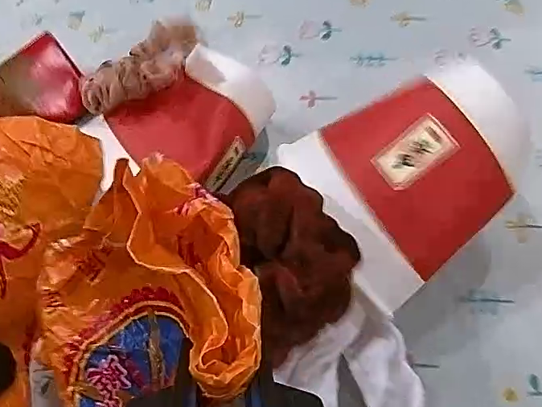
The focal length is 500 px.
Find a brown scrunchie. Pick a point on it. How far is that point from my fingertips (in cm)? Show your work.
Where the fingertips would meet: at (228, 369), depth ≈ 12.9 cm
Brown scrunchie: at (299, 252), depth ≈ 14.1 cm
Ahead = object depth − fingertip depth = 14.1 − 12.9 = 1.2 cm
Right of the fingertips ≈ 2.0 cm
Down from the fingertips ≈ -3.1 cm
Distance = √(ahead² + right² + down²) = √(1.2² + 2.0² + (-3.1)²) = 3.9 cm
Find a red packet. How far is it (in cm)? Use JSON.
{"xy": [35, 81], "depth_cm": 25.8}
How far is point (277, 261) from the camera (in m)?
0.146
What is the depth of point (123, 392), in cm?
15.0
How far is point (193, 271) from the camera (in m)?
0.127
